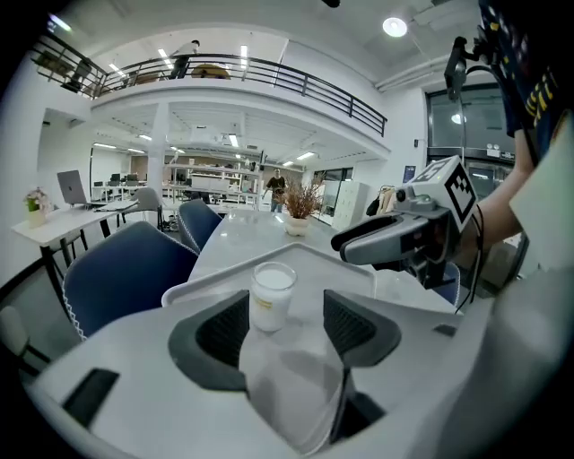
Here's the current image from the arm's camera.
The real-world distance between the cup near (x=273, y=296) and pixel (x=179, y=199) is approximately 7.93 m.
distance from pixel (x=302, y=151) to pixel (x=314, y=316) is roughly 5.27 m
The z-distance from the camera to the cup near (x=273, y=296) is 0.14 m.
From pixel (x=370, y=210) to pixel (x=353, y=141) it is 1.75 m.
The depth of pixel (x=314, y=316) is 0.21 m.
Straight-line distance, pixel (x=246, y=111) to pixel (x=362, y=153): 3.55 m.
